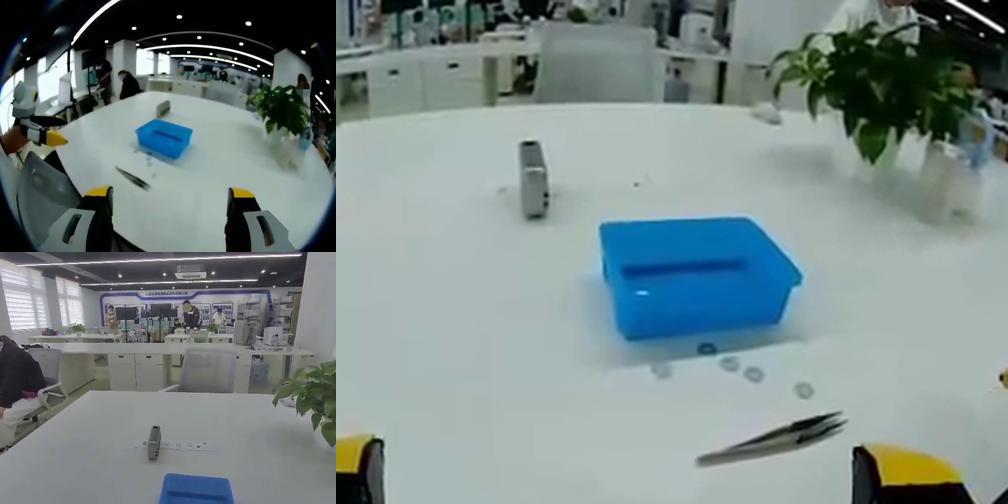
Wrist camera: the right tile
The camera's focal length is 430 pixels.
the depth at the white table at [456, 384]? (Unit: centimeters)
29.2 cm.

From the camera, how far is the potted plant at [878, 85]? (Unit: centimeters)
61.4 cm.

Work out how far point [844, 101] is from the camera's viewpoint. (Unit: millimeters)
701 mm.

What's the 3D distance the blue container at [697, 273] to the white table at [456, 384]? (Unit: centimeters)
26.6 cm.

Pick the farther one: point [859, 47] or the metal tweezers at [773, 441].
Point [859, 47].

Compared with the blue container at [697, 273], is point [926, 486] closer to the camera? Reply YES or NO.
YES.

